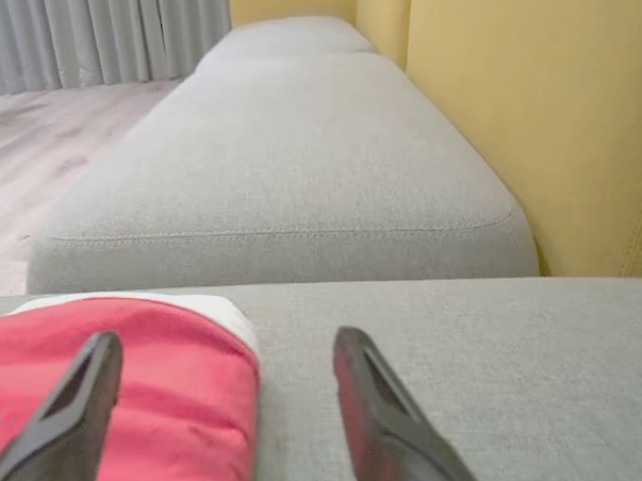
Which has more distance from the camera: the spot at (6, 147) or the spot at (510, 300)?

The spot at (6, 147).

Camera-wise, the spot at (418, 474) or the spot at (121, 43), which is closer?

The spot at (418, 474).

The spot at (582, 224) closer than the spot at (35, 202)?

Yep.

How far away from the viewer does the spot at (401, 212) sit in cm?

55.8 cm.

